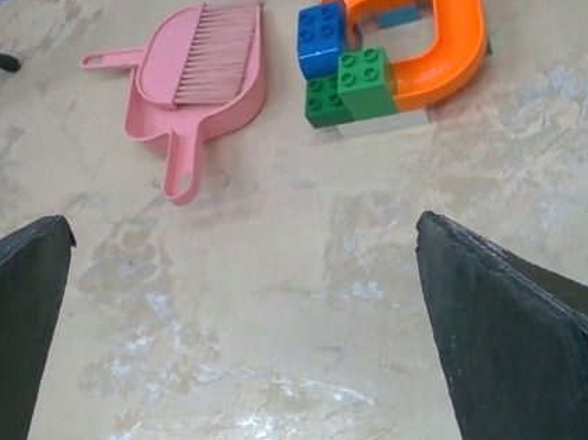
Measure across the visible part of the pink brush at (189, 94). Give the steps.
Physical size ≈ 14.5 cm
Edges: (128, 135), (261, 47)
Apparent size = √((261 - 128)² + (135 - 47)²) = 159 px
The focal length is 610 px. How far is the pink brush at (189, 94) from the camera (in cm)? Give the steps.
Depth = focal length · physical size / apparent size = 610 · 14.5 / 159 = 55.6 cm
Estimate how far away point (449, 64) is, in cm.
40.5
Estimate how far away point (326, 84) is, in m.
0.440
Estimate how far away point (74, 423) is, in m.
0.452
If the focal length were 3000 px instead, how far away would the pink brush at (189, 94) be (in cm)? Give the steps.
Depth = focal length · physical size / apparent size = 3000 · 14.5 / 159 = 273.6 cm
